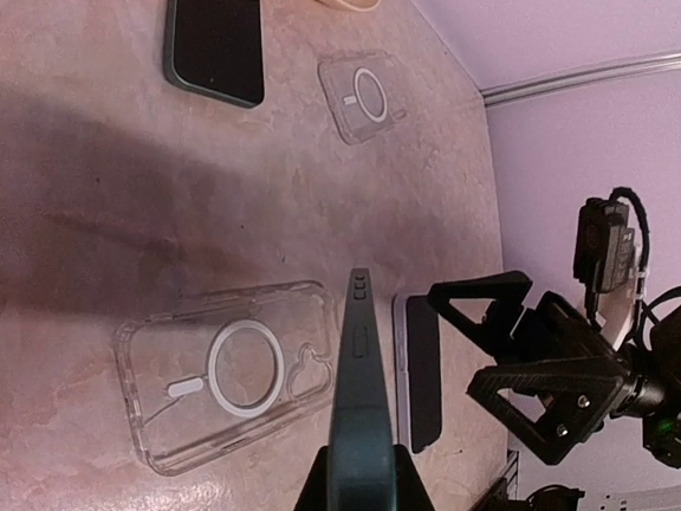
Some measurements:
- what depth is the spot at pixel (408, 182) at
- Approx. 42 cm
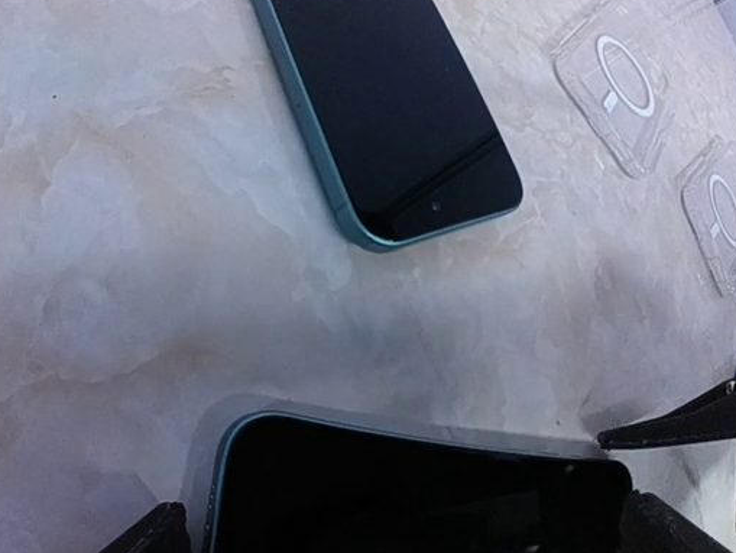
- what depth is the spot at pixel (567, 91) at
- Approx. 22 cm
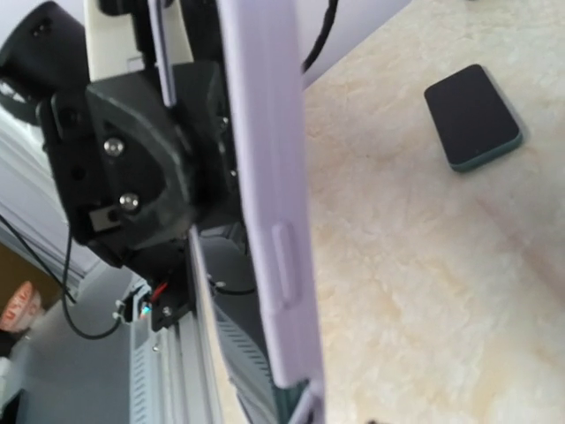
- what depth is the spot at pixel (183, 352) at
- Approx. 49 cm
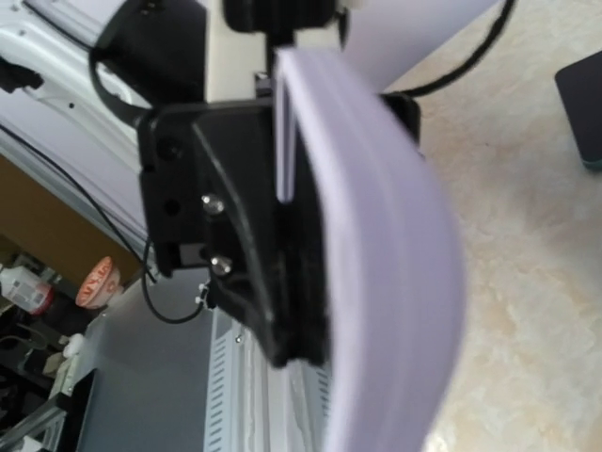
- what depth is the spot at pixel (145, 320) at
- Approx. 75 cm
